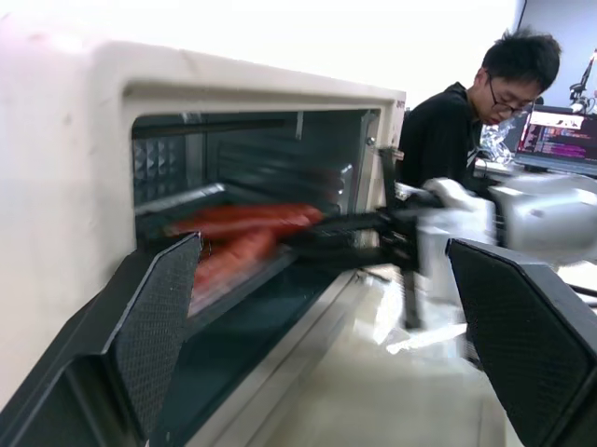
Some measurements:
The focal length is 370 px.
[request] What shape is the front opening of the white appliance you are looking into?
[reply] It is a rectangle with rounded corners.
[request] Compute the depth of the point at (540, 198) in camera coordinates. Answer in a sentence.
[reply] It's about 21.8cm away.
[request] I'd like to know which is nearer the camera: the point at (497, 280) or the point at (461, 218). Answer in a sentence.
[reply] The closer one is the point at (497, 280).
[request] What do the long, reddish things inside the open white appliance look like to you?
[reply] They look like sausages.
[request] As seen in the photo, which lies farther from the camera: the point at (250, 288) or the person near (466, 112)? Tell me briefly.
[reply] Looks like the person near (466, 112).
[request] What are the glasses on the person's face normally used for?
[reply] They are normally used to help someone see more clearly.
